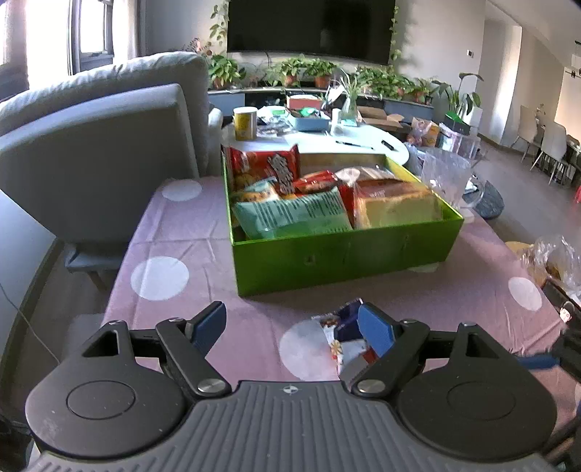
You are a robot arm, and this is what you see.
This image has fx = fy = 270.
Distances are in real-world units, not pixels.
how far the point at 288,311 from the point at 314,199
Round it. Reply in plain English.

~12 cm

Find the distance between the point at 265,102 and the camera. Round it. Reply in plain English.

216 cm, roughly.

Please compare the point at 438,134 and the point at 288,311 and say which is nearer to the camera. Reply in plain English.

Going with the point at 288,311.

